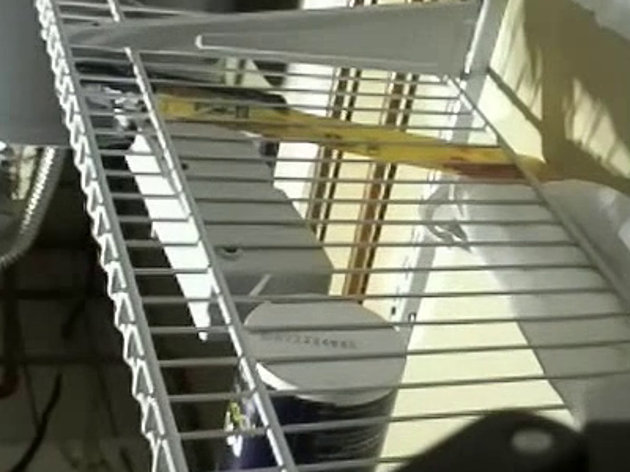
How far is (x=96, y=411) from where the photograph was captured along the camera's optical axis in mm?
2135

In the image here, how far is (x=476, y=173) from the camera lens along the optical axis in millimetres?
821

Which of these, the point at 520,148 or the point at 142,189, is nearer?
the point at 142,189

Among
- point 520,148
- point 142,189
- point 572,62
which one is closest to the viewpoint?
point 142,189

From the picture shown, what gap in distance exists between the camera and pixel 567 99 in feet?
2.67

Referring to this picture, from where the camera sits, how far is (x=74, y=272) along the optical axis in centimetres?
240.2

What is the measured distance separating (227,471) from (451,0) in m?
0.49

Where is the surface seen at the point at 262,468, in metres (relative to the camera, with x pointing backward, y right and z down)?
(-0.545, -0.023, 0.107)

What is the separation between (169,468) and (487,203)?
37.9cm

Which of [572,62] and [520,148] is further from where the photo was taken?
[520,148]

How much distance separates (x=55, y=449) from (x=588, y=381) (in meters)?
1.57

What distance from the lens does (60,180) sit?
153.3cm

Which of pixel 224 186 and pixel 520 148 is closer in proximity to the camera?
pixel 224 186

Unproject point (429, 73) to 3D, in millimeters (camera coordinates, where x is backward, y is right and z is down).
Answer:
(-913, 92, -130)

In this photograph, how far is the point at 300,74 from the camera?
3.064ft

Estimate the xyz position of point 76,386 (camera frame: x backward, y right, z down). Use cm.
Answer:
(-217.5, -41.8, 27.0)

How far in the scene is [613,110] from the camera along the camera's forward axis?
0.76 metres

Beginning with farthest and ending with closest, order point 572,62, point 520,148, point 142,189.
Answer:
point 520,148
point 572,62
point 142,189

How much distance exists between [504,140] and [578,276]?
167 millimetres

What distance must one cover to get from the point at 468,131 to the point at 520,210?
5.68 inches

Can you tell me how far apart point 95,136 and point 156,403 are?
0.23m

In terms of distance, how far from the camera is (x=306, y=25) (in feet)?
2.87

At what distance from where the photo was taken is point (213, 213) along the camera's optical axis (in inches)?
27.38
